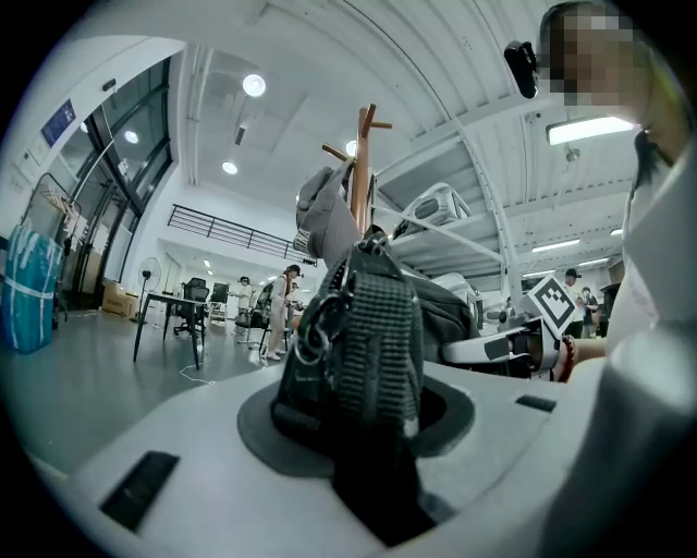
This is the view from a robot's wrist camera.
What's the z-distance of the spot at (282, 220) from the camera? 5907 mm
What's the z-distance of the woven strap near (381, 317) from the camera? 63 mm
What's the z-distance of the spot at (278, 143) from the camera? 3503 mm
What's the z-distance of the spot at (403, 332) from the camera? 61 mm
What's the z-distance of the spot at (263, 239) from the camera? 5391 mm
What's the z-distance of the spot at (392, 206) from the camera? 1068 mm
